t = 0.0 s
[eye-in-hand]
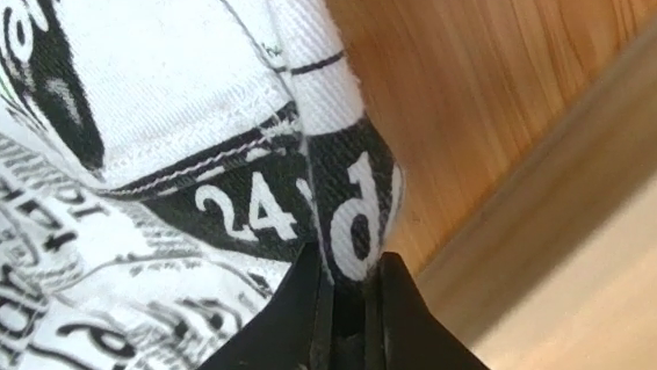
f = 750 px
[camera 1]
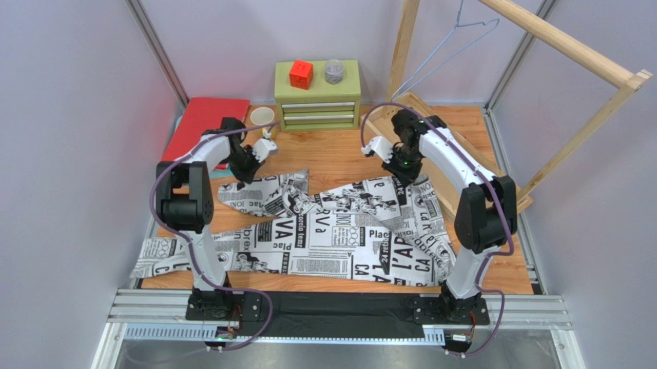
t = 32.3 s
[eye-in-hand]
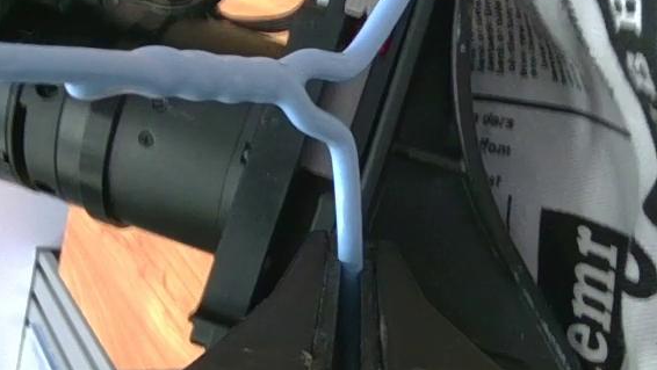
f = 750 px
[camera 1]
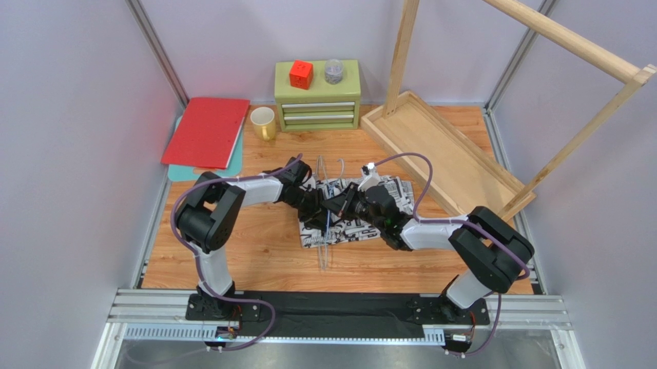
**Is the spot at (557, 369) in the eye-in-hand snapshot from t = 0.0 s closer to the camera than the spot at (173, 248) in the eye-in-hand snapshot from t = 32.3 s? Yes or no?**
yes

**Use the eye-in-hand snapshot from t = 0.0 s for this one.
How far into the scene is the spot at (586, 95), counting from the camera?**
235 millimeters

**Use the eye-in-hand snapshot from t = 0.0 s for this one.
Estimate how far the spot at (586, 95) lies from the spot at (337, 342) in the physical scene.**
165 millimeters

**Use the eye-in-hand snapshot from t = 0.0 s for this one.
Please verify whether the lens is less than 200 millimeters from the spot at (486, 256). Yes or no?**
no

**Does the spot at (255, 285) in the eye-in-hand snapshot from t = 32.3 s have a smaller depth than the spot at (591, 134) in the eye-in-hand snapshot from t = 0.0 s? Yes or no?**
yes

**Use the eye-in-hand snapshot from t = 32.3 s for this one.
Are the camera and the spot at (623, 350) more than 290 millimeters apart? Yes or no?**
no

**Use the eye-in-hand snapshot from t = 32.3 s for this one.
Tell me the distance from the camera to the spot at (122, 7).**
173 millimeters

